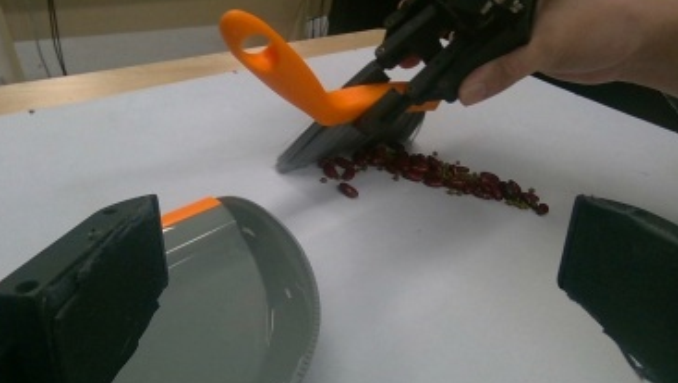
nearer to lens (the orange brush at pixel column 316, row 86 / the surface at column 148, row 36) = the orange brush at pixel column 316, row 86
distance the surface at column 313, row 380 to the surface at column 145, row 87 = 356 millimetres
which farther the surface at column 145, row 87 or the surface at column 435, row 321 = the surface at column 145, row 87
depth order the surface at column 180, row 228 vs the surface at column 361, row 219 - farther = the surface at column 361, row 219
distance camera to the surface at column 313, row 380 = 187 millimetres
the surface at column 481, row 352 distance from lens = 217 millimetres
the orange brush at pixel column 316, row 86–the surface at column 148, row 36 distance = 1441 millimetres
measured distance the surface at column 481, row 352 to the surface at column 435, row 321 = 28 millimetres
